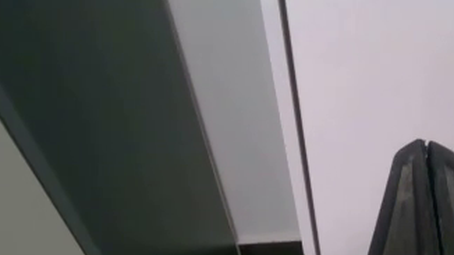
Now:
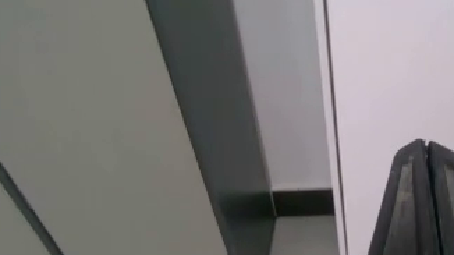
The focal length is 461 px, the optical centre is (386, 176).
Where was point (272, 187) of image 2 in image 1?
[239, 239]
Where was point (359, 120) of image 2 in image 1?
[348, 189]
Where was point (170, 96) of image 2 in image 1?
[17, 158]
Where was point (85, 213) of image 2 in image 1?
out of view
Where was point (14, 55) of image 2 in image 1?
out of view
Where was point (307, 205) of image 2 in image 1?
out of view
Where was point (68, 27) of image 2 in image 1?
out of view
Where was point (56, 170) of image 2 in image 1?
out of view
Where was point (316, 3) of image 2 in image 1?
out of view
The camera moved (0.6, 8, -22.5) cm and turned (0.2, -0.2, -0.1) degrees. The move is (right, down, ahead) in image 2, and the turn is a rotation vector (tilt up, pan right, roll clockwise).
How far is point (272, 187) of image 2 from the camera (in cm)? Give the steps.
In image 1: (239, 239)
Lens distortion: small
Without the rotation = (239, 239) rotated by (-0.2, 0.2, 0.1) degrees = (241, 240)
Shift in y = 240 - 187 = 53 px
Pixels from centre = 240 - 176 = 64 px
Depth = (focal length * move down - pixels from centre * move ahead) / shift = (461 * 8 - 64 * (-22.5)) / 53 = (3688 - (-1440)) / 53 = 5128 / 53 = 96.8 cm
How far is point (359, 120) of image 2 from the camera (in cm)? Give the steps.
In image 1: (348, 189)
Lens distortion: small
Without the rotation = (348, 189) rotated by (-0.2, 0.2, 0.1) degrees = (350, 191)
Shift in y = 191 - 120 = 71 px
Pixels from centre = 191 - 176 = 15 px
Depth = (focal length * move down - pixels from centre * move ahead) / shift = (461 * 8 - 15 * (-22.5)) / 71 = (3688 - (-337.5)) / 71 = 4025.5 / 71 = 56.7 cm
